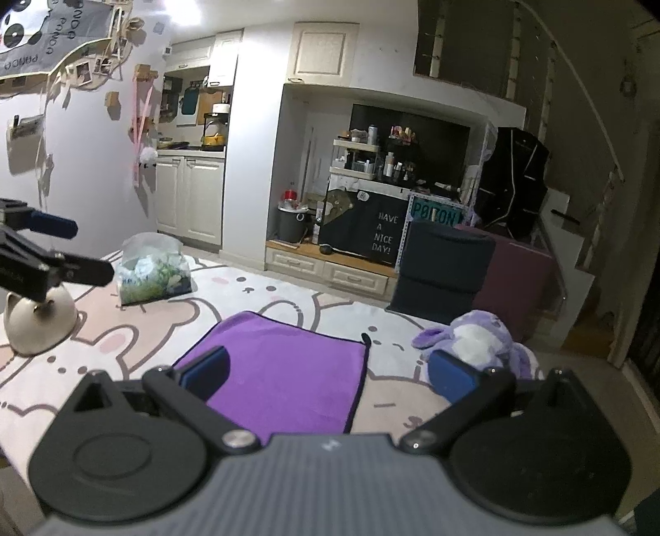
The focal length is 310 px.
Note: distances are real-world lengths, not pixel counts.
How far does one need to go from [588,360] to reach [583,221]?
1175 millimetres

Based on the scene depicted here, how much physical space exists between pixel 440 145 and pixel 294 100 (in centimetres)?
118.7

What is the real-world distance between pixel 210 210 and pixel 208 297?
205.7 cm

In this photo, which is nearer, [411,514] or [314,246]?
[411,514]

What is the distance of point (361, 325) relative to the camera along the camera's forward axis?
64.2cm

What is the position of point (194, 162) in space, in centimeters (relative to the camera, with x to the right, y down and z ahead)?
(-115.6, -100.4, 231.3)

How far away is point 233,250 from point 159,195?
0.985 meters

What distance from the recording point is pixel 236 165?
2.206 m

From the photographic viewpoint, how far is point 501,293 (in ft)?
5.748

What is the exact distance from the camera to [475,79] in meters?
1.525

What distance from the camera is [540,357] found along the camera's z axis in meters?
1.865

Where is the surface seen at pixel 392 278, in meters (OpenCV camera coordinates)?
(0.454, -0.014, 2.191)

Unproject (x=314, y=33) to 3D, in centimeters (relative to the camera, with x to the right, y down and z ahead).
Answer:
(-10.8, -170.8, 162.0)

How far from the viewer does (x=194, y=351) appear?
480 millimetres

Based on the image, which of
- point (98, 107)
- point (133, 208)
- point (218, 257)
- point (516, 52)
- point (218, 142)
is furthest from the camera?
point (218, 257)

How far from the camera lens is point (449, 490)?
0.041 meters

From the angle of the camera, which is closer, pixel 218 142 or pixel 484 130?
pixel 484 130

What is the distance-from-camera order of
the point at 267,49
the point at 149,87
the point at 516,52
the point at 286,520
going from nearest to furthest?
1. the point at 286,520
2. the point at 149,87
3. the point at 516,52
4. the point at 267,49

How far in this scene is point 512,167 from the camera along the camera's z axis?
1608 mm

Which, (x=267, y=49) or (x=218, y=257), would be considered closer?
(x=267, y=49)

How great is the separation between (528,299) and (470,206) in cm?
74.3

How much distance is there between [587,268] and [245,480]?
101.73 inches

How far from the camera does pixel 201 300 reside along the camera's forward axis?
2.081ft
